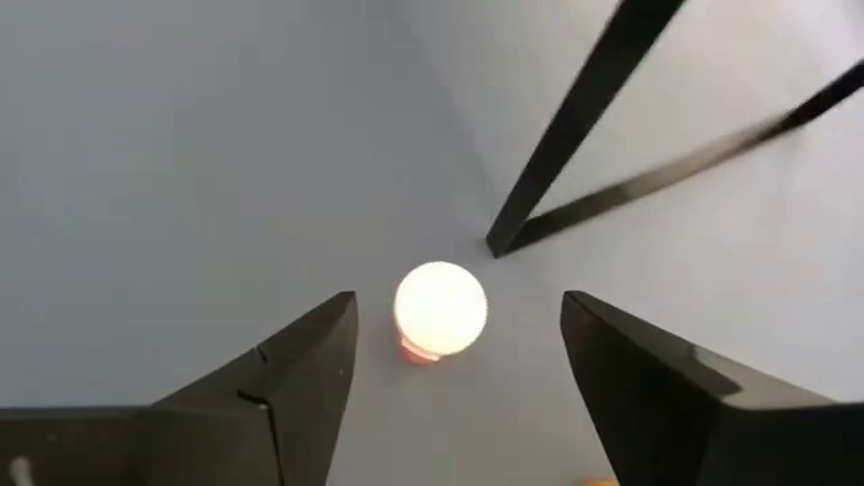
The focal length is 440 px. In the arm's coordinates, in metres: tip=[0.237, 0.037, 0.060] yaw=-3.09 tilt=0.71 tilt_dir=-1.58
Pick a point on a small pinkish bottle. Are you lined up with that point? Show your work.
Small pinkish bottle: pixel (439, 311)
Spot straight below the gripper: (467, 319)
Gap right in the picture ≈ -0.007 m
Gap up in the picture ≈ 0.002 m
Picture right, in the arm's axes = (cos(yaw), sin(yaw)) = (cos(-3.09), sin(-3.09)) = (-0.999, -0.052)
Picture up, in the arm's axes = (-sin(yaw), cos(yaw)) = (0.052, -0.999)
Move = gap right × picture right + gap up × picture up = -0.007 × (-0.999, -0.052) + 0.002 × (0.052, -0.999) = (0.007, -0.002) m
Goal = tip + move = (0.237, 0.037) + (0.007, -0.002) = (0.244, 0.035) m
Length of the move = √(0.007² + (-0.002)²) = 0.007 m
Lined up (within 0.02 m)? 0.007 < 0.02, so yes
